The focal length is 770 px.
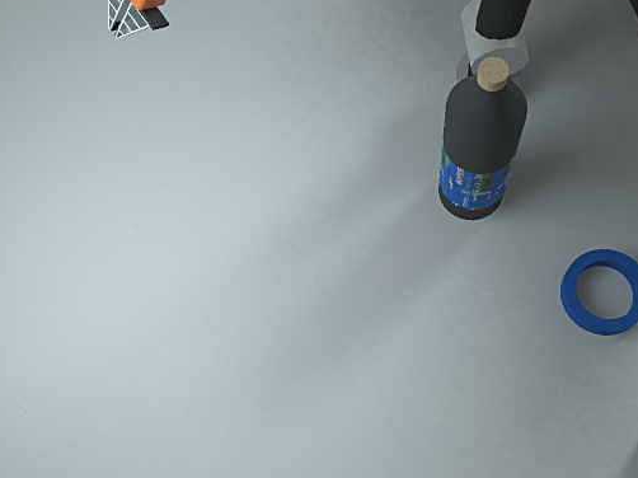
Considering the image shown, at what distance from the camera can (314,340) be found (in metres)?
1.00

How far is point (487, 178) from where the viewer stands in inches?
35.35

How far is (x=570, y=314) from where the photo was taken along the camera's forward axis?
966 millimetres

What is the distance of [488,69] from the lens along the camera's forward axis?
29.65 inches

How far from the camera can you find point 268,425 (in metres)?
0.97

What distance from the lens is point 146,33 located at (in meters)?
1.19

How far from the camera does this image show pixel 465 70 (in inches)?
41.95

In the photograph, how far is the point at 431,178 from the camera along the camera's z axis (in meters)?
1.06

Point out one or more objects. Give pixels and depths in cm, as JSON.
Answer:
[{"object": "bottle", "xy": [481, 140], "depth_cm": 81.0}]
